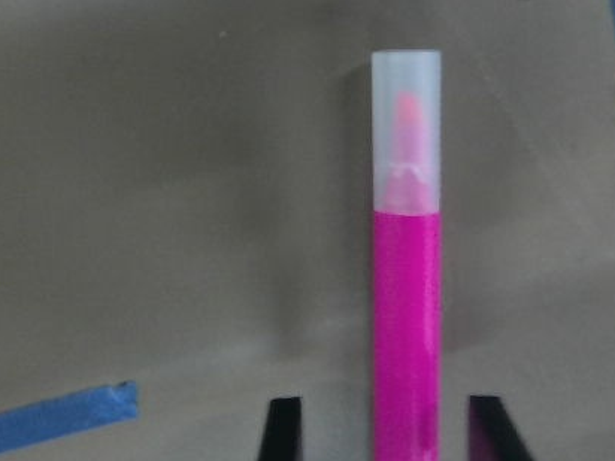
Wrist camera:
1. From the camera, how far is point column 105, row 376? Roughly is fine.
0.18 meters
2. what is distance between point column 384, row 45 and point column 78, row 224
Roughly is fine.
0.09 meters
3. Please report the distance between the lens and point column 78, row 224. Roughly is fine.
0.17 meters
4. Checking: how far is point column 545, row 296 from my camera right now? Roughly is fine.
0.18 meters
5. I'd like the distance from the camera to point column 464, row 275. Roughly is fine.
0.18 meters
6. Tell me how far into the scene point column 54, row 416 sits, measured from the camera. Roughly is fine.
0.18 meters
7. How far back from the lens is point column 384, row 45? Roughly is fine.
0.16 meters
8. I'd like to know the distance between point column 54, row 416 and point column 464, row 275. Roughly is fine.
0.11 meters
